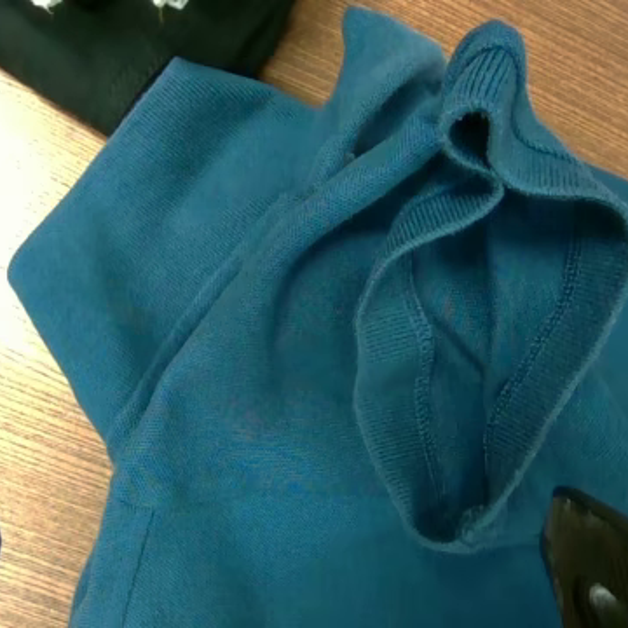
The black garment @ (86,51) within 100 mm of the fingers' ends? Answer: no
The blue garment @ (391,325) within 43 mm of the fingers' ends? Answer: no
